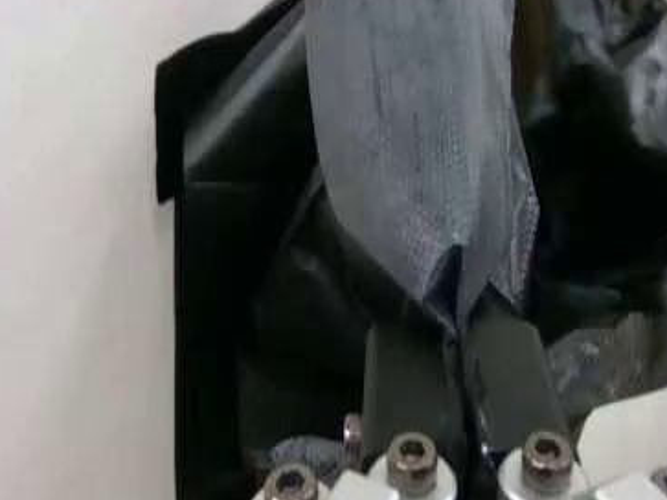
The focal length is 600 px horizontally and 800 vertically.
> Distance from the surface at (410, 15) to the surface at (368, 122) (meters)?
0.019 m
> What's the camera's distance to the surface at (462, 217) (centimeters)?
10.5 cm
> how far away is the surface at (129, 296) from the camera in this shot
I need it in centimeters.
30.5 cm
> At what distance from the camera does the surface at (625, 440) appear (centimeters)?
50.7 cm
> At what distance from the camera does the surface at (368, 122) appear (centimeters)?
11.5 cm
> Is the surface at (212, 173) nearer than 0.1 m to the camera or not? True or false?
false
